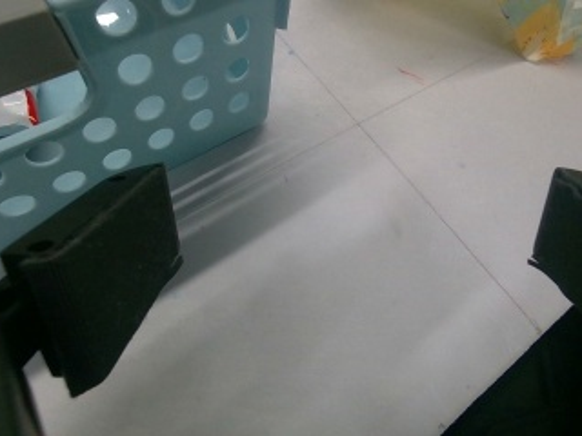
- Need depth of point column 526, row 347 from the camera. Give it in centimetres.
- around 13.1 cm
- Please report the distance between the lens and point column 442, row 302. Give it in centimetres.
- around 13.7 cm
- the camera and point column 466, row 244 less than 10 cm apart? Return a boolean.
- false
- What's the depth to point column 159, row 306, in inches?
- around 5.3 in
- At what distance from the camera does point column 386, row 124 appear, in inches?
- around 6.8 in
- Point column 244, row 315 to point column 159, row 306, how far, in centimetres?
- around 2.8 cm
